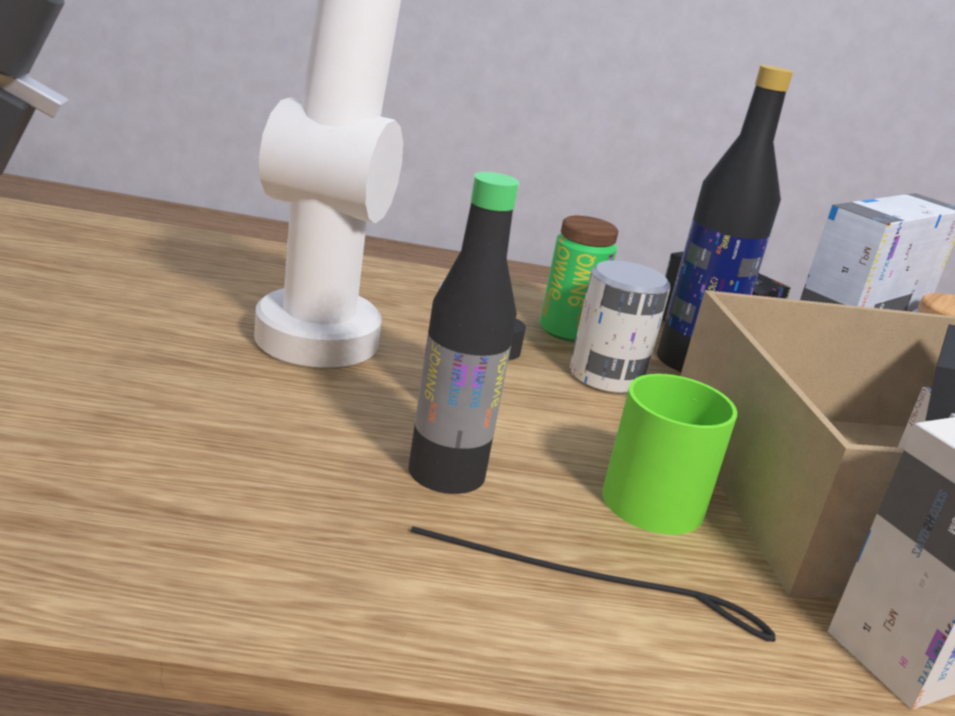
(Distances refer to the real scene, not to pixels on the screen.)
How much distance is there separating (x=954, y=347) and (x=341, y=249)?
531 mm

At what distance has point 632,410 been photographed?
664mm

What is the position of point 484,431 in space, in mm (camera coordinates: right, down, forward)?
(5, 53, 666)

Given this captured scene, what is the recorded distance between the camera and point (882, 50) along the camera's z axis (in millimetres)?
2651

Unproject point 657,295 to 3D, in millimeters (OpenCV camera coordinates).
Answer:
(162, -56, 830)

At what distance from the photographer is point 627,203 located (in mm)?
2889

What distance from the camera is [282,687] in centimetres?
50.4

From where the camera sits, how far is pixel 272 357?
830 millimetres

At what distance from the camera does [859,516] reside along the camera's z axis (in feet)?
2.00

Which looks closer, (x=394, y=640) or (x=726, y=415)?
(x=394, y=640)

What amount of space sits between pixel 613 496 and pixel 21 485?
413 mm

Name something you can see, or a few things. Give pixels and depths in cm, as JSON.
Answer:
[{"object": "bottle", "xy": [467, 348], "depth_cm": 62.9}]

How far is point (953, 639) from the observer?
1.747ft

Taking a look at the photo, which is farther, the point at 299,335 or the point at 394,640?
the point at 299,335

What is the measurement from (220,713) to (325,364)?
63.7cm

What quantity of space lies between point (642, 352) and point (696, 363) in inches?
2.24

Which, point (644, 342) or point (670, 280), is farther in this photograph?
point (670, 280)

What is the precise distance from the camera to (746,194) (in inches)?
33.74
